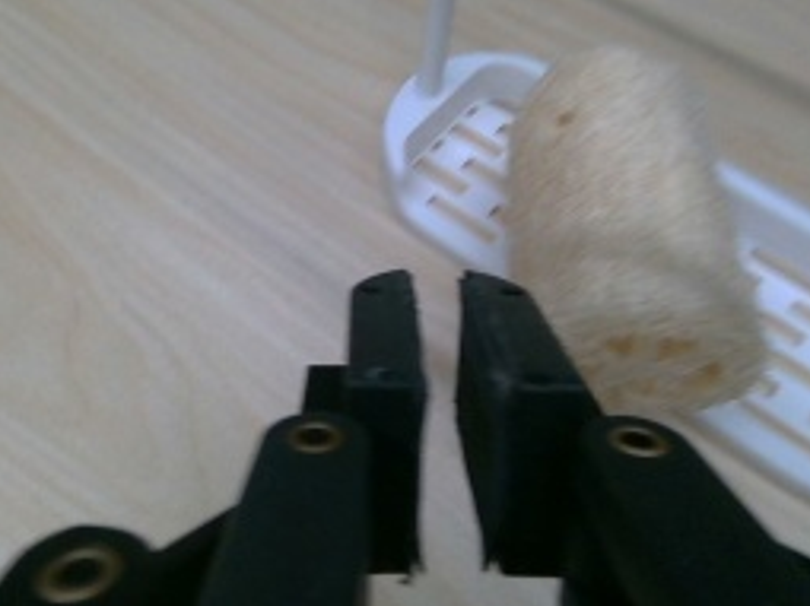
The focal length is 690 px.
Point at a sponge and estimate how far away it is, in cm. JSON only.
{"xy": [621, 226], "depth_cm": 14.3}
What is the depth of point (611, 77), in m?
0.159
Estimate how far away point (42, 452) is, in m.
0.161
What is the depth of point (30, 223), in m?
0.192
